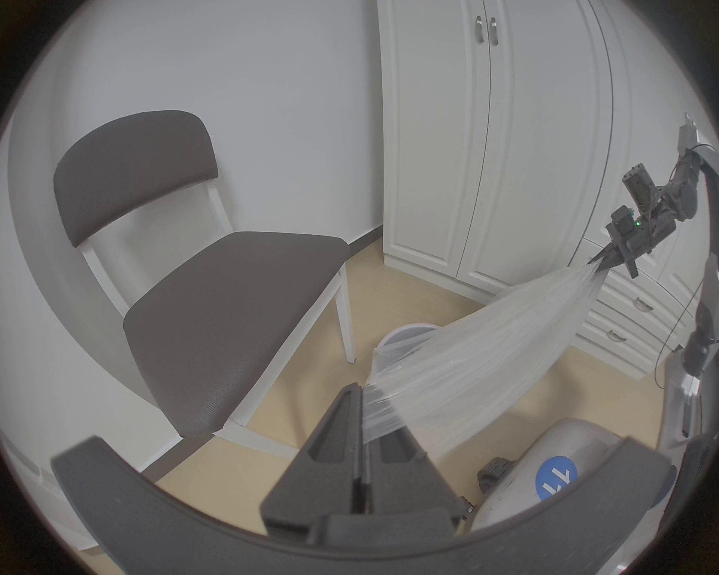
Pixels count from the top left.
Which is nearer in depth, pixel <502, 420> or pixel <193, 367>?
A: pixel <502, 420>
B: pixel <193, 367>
B

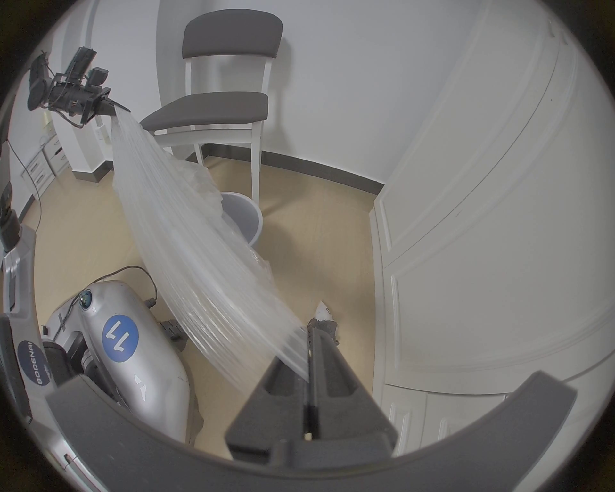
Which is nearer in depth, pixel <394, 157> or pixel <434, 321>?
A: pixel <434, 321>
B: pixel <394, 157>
A

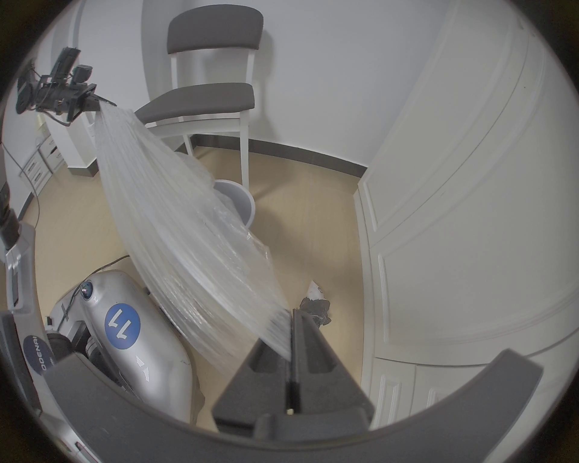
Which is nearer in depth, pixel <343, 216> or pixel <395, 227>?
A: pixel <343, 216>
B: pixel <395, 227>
B

